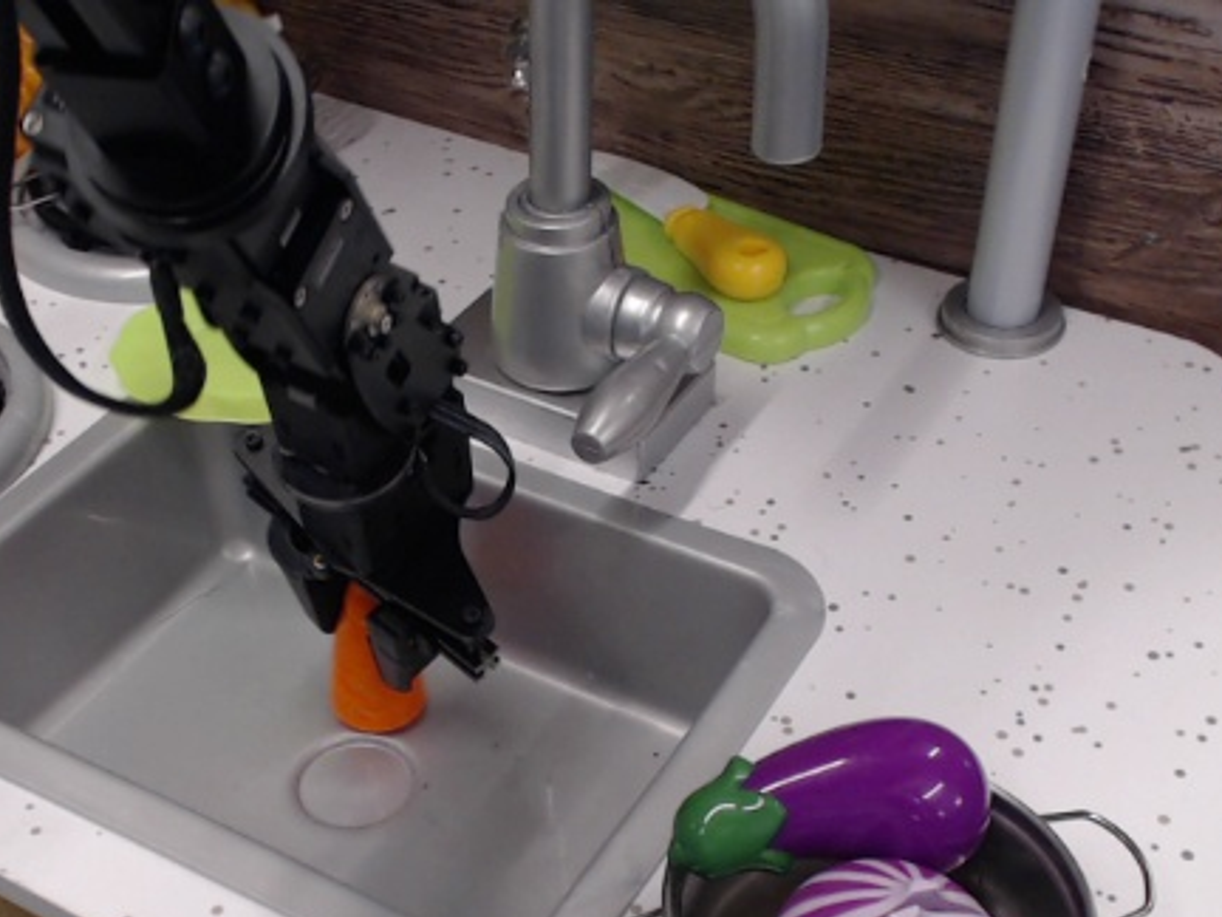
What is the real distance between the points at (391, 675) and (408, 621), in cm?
3.6
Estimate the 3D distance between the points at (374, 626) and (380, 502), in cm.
4.9
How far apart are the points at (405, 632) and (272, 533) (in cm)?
5.4
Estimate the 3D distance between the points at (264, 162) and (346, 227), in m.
0.05
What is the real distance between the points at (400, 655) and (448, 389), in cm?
9.2
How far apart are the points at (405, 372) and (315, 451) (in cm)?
3.5
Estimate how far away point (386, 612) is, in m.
0.50
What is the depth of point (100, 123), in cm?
29.4
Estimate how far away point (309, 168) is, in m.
0.35
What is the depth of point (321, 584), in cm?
54.1
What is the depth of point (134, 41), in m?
0.28
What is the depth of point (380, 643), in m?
0.51
